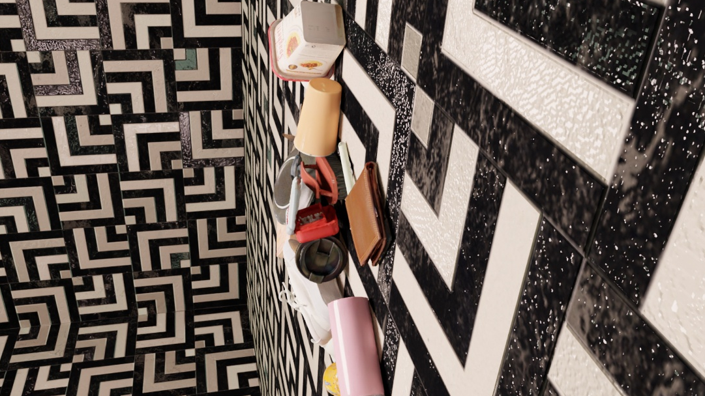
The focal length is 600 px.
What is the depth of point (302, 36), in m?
0.961
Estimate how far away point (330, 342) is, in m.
1.178
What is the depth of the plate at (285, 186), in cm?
124.6
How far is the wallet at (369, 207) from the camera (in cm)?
85.9
